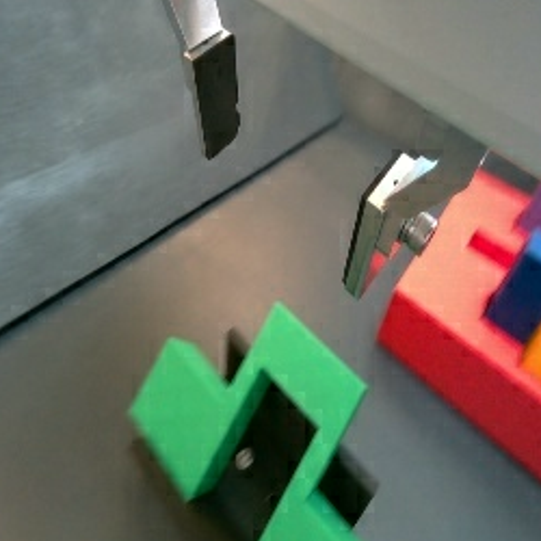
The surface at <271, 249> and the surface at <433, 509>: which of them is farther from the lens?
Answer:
surface at <271, 249>
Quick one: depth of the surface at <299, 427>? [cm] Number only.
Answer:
21.5
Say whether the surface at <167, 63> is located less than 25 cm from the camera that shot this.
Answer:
No
